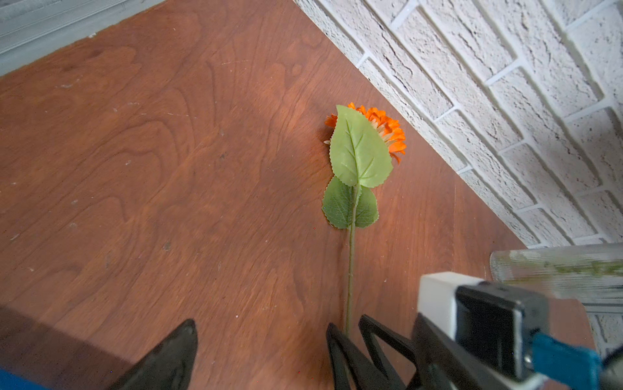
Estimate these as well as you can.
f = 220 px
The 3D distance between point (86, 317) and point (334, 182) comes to 10 inches.
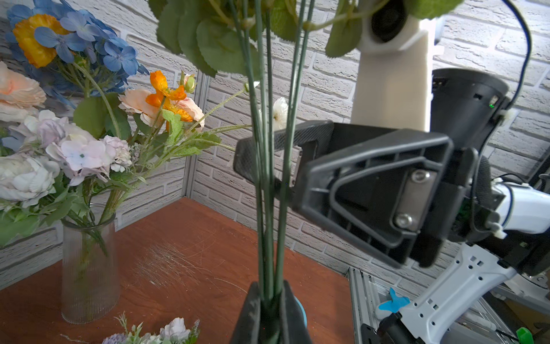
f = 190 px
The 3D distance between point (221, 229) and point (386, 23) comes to 27 inches.
